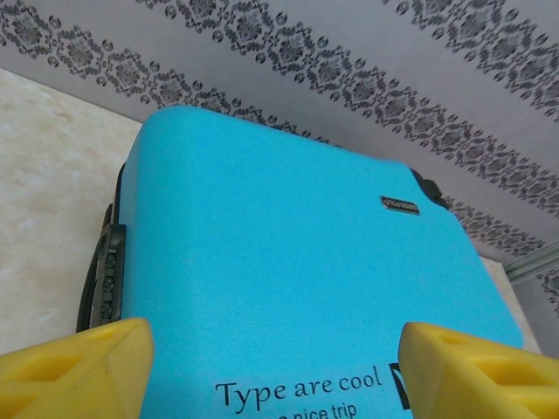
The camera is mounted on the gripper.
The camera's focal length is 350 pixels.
**What's the depth to the spot at (346, 170) (inches)? Answer in a sentence.**
Its depth is about 13.0 inches.

**Could you work out the distance between the spot at (346, 170) and the spot at (189, 131) (inches)? Tell me briefly.**
Straight line: 6.0 inches.

**Please determine how far apart the spot at (491, 313) and the spot at (231, 245) are. (in inches) Tell me briefly.**
Straight line: 10.2 inches.

